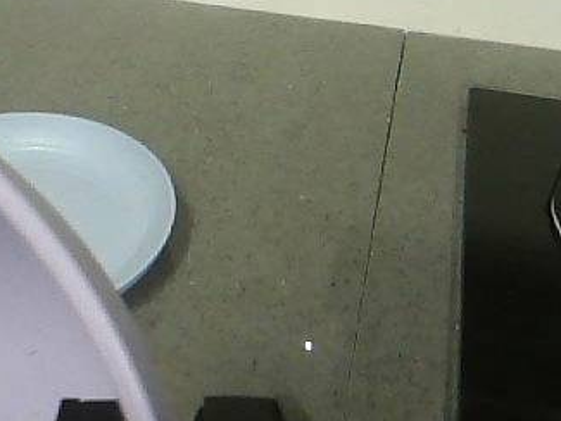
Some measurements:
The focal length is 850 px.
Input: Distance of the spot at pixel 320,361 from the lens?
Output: About 20.4 inches from the camera.
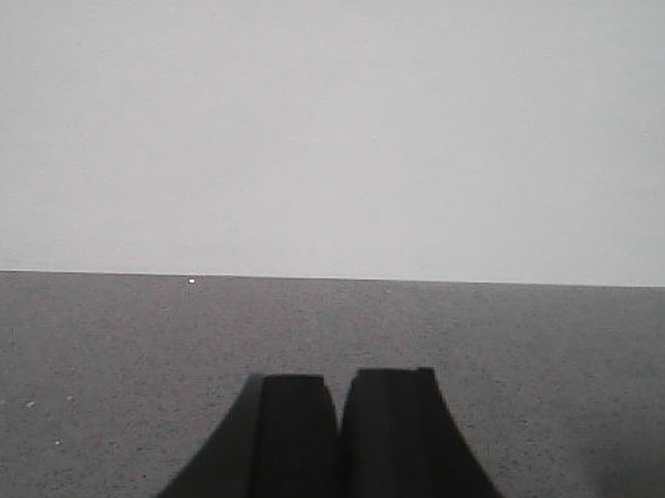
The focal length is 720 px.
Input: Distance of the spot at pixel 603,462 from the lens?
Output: About 15.1 inches from the camera.
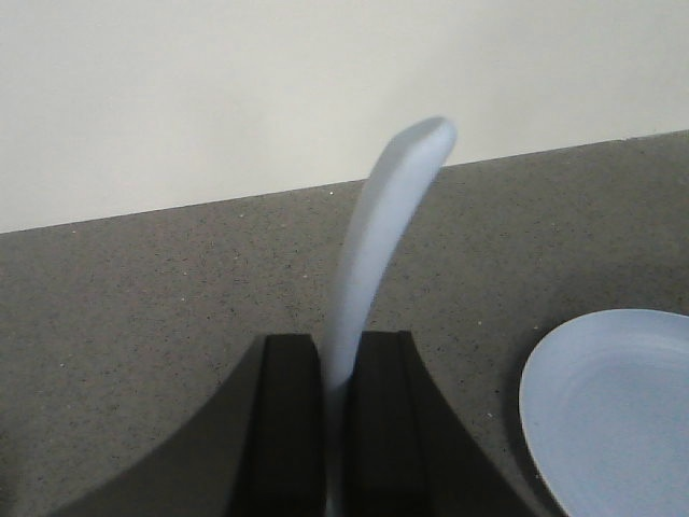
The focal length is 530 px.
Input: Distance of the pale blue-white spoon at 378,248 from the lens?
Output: About 3.4 inches from the camera.
